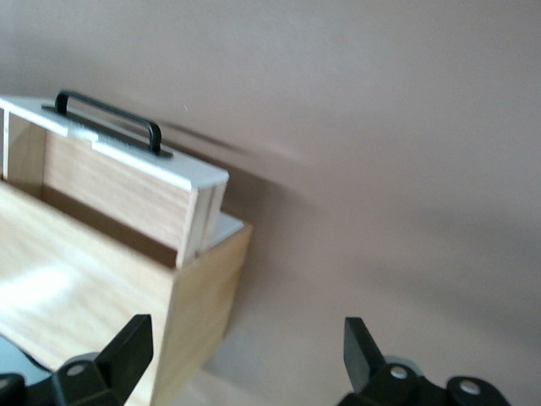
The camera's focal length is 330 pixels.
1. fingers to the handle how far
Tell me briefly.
Measured from the fingertips, the handle is 418 mm away.
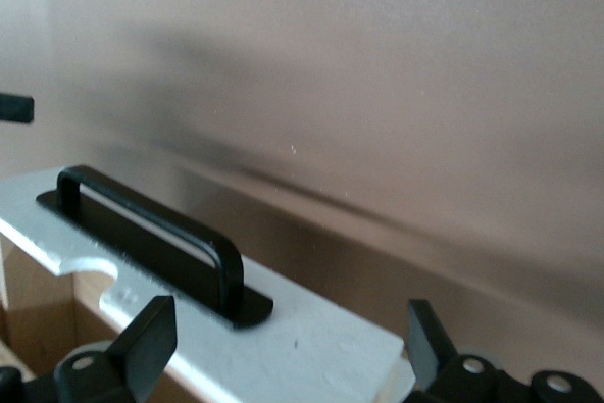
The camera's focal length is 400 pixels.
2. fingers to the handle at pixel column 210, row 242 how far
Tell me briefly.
Measured from the fingertips, the handle at pixel column 210, row 242 is 58 mm away.
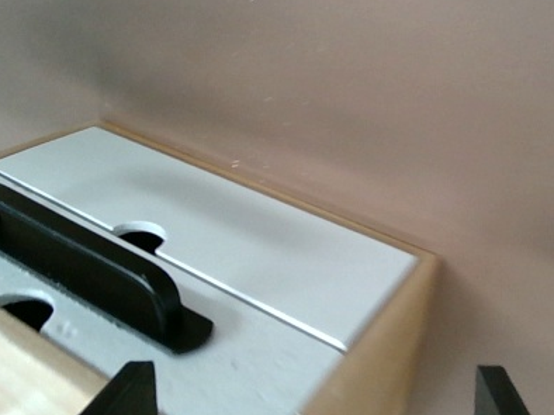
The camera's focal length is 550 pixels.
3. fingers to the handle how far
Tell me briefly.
Measured from the fingertips, the handle is 184 mm away.
